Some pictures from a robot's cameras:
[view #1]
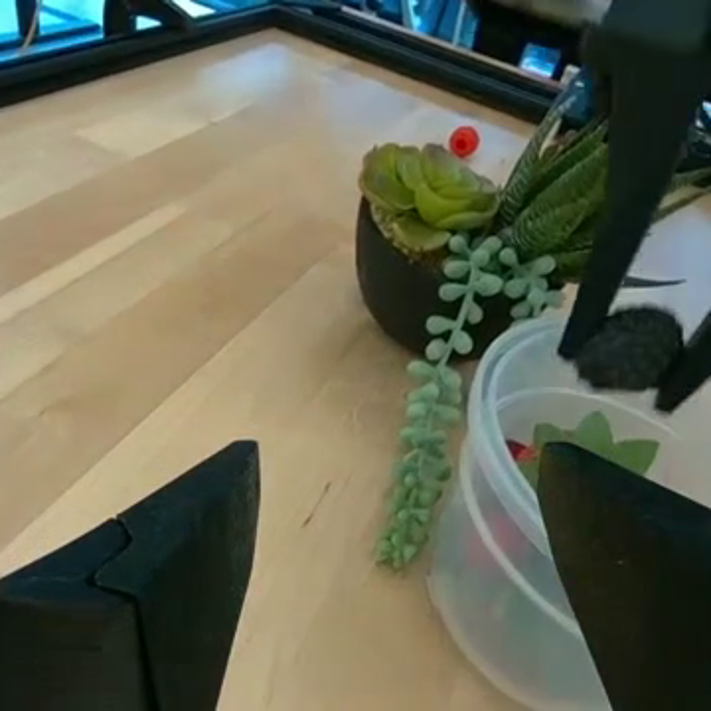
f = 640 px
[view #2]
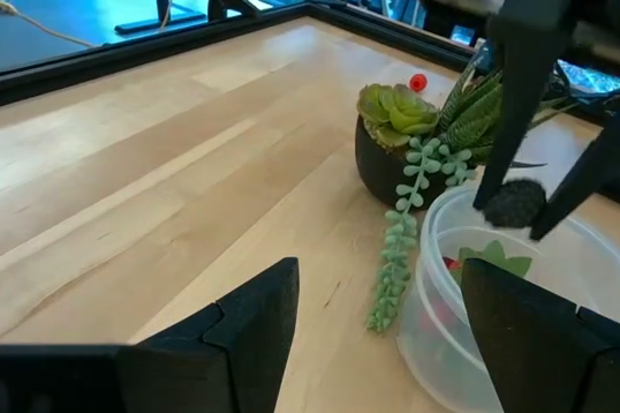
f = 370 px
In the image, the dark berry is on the right.
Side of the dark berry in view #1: right.
